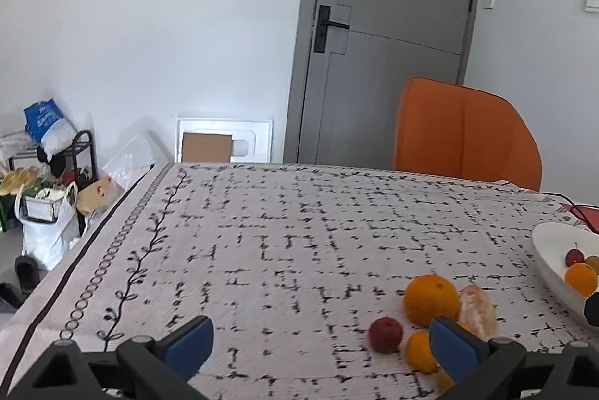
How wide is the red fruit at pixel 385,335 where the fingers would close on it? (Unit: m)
0.024 m.
